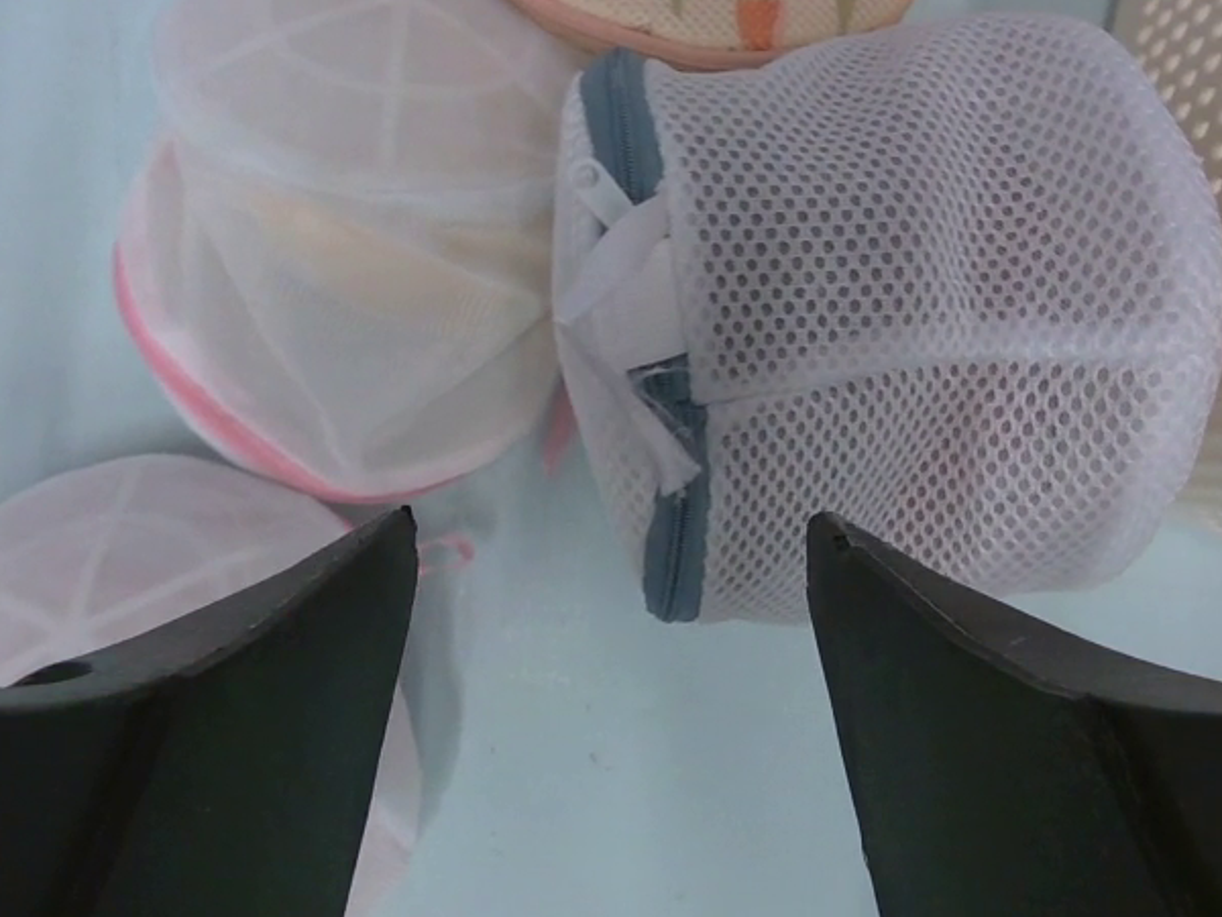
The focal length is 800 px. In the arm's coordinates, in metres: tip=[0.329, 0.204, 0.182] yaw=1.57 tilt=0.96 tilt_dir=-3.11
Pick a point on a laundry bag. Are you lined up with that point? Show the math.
Laundry bag: at (897, 280)
Spot straight below the gripper: (616, 527)
Gap right in the picture ≈ 0.062 m
Gap up in the picture ≈ 0.053 m
Picture right, in the arm's axes = (cos(yaw), sin(yaw)) = (cos(1.57), sin(1.57)) = (0.001, 1.000)
Picture up, in the arm's axes = (-sin(yaw), cos(yaw)) = (-1.000, 0.001)
Move = gap right × picture right + gap up × picture up = 0.062 × (0.001, 1.000) + 0.053 × (-1.000, 0.001) = (-0.053, 0.062) m
Target = tip + move = (0.329, 0.204) + (-0.053, 0.062) = (0.276, 0.266) m
Length of the move = √((-0.053)² + 0.062²) = 0.082 m
Lined up (within 0.02 m)? 0.082 ≥ 0.02, so no
